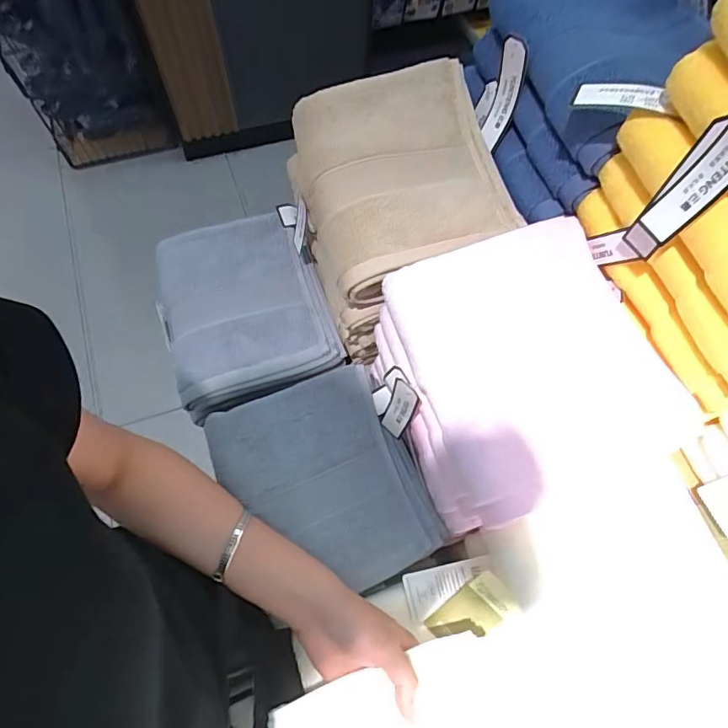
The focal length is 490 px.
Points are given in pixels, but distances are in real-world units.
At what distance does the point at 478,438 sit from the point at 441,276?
0.451 feet

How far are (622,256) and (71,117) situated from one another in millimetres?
2059

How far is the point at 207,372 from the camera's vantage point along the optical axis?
50.9 cm

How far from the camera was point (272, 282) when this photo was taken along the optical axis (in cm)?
54.5

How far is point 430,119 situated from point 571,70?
12.1cm

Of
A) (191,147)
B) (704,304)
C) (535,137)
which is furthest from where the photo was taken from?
(191,147)

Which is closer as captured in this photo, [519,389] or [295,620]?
[295,620]

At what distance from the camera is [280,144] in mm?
1891

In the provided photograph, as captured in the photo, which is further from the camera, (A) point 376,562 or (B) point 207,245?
(B) point 207,245

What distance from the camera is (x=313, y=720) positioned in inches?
15.39

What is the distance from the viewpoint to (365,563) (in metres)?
0.43

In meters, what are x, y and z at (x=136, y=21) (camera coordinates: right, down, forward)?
(-0.702, -1.059, 1.516)

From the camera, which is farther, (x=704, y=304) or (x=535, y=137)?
(x=535, y=137)

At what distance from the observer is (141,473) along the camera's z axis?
390 mm

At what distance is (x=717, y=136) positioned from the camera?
27.7 centimetres

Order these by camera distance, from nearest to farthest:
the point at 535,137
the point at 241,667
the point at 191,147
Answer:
the point at 241,667 < the point at 535,137 < the point at 191,147

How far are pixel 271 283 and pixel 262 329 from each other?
2.24 inches

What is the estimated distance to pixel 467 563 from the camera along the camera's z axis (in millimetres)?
425

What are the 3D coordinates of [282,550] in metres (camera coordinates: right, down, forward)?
(-0.067, 0.153, 0.401)

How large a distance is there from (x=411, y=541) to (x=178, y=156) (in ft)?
6.76

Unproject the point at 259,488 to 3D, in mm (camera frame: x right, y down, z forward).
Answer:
(-94, 112, 441)

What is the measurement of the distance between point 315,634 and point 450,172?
1.311 ft

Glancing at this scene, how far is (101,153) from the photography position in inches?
80.44
